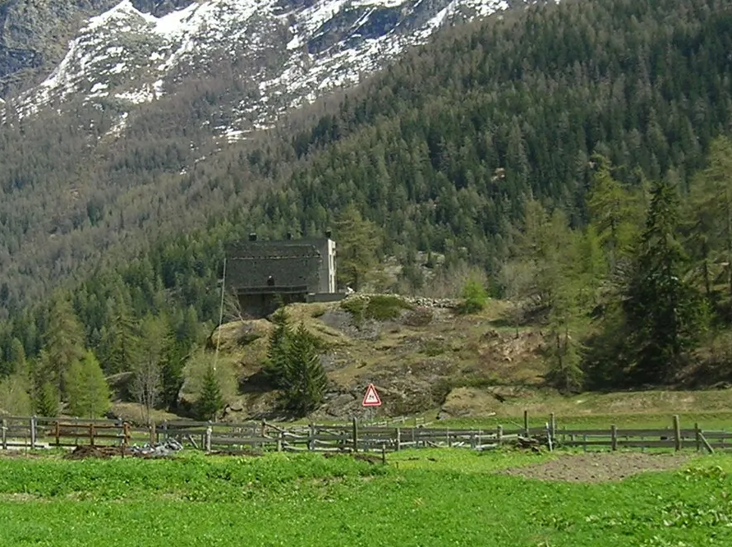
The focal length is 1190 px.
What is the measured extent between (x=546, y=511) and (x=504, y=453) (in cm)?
1695

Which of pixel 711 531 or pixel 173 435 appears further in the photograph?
pixel 173 435

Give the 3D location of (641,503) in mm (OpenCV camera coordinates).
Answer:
(7310, 6077, 32782)

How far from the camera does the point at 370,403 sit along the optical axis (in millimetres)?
48407

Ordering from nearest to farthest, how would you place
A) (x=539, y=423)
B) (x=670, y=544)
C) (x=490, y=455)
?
(x=670, y=544) < (x=490, y=455) < (x=539, y=423)

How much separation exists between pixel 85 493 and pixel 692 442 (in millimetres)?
26415

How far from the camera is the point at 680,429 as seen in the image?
189 feet

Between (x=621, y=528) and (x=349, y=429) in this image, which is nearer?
(x=621, y=528)

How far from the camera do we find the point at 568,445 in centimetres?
5110

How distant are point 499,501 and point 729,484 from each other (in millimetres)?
7310

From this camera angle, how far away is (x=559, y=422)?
72.2 m

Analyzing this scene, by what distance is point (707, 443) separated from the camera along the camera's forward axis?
4933 cm

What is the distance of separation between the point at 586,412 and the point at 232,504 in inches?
1979

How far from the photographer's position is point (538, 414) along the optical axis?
79.5 m

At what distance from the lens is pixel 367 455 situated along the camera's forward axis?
4722 centimetres

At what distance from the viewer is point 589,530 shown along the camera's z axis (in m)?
29.0

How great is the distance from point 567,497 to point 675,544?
687 centimetres

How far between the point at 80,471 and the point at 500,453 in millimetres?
17746

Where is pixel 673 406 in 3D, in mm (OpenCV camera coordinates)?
(20145, 8615, 80372)

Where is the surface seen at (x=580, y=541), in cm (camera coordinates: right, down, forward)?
(483, 604, 2786)

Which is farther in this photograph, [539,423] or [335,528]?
[539,423]

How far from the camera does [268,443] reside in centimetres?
5061

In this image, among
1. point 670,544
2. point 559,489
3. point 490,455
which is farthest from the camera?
point 490,455
